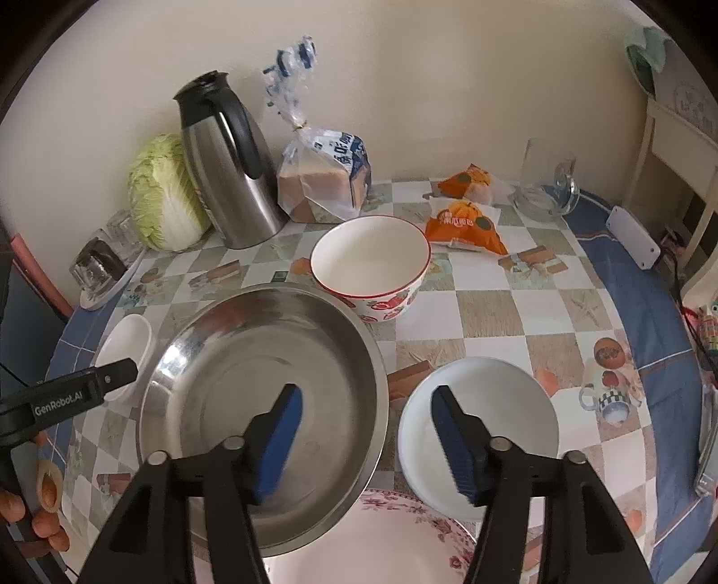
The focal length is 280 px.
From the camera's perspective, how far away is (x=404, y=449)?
0.159 metres

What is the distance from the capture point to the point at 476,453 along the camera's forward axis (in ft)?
0.229

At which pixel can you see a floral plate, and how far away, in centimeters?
(386, 544), 15.5 centimeters

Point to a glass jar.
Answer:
[548,180]

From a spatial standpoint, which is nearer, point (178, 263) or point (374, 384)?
point (374, 384)

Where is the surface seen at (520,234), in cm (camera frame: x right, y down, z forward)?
(22.3, -11.7, 33.5)

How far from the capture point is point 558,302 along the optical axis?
0.262 m

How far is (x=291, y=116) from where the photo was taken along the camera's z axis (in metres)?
0.281

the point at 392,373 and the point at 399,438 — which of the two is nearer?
the point at 399,438

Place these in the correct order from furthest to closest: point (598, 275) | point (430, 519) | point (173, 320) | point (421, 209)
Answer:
point (421, 209) → point (173, 320) → point (598, 275) → point (430, 519)

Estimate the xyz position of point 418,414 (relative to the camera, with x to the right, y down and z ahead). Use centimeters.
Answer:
(3.7, 6.8, 18.0)

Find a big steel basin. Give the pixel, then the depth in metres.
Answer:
(265, 395), 0.222 metres

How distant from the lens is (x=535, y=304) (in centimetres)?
26.5

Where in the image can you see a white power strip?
[633,243]

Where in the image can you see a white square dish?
[126,346]

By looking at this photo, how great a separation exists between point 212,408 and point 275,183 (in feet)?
1.050

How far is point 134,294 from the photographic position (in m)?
0.379

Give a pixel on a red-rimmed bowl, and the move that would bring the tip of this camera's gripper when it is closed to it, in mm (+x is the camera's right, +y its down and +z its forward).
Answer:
(373, 265), offset (10, -95, 184)

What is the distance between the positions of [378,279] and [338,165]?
0.525ft

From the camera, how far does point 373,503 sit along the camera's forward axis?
169mm

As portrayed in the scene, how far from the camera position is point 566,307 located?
10.11 inches

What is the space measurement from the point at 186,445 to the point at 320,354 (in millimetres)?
158

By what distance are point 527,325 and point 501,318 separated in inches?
1.21
